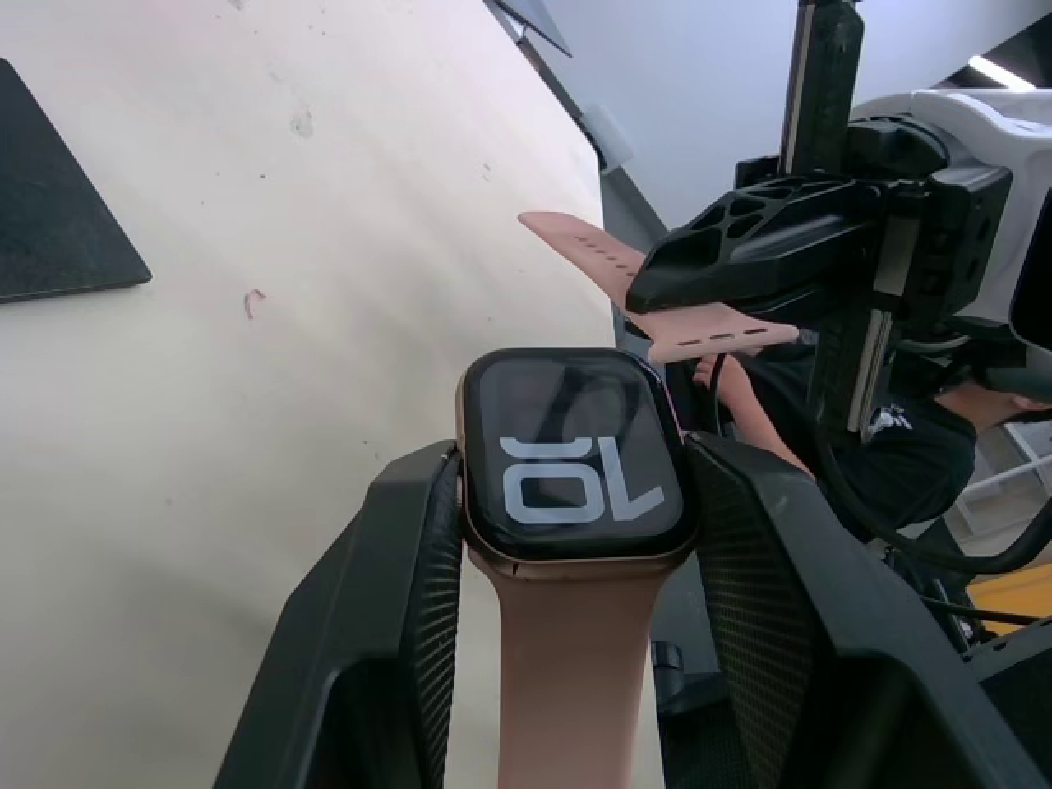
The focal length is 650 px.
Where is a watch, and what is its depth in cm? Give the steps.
Location: (579, 502)
Edge pixels: (486, 574), (682, 561)
Apparent span = √((682 − 486)² + (574 − 561)²) = 196 px
Actual span ≈ 2.8 cm
Distance from the camera = focal length × actual span / apparent span = 650 × 2.8 / 196 = 9.3 cm
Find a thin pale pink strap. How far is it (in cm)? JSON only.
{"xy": [687, 332], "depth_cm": 12.3}
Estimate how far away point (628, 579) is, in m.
0.092
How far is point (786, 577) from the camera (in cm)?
6.4
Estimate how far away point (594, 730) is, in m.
0.100
